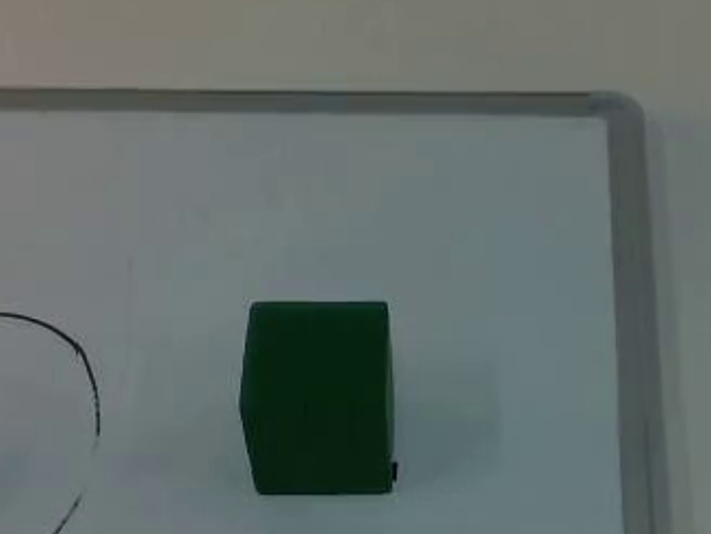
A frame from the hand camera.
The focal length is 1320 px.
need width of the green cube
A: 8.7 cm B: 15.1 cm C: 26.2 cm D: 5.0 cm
D: 5.0 cm
